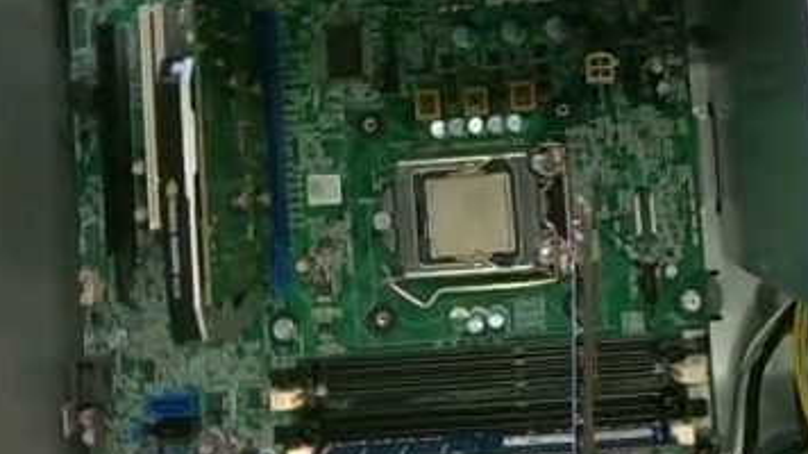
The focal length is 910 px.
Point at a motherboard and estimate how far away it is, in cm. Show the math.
Location: (343, 153)
Edges: (79, 206), (697, 190)
Size in pixels = √((697 - 79)² + (206 - 190)²) = 618 px
Physical size ≈ 24.0 cm
Distance = focal length · physical size / size in pixels = 910 · 24.0 / 618 = 35.3 cm
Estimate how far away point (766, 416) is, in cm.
34.7
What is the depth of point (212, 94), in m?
0.288
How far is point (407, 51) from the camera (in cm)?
35.1
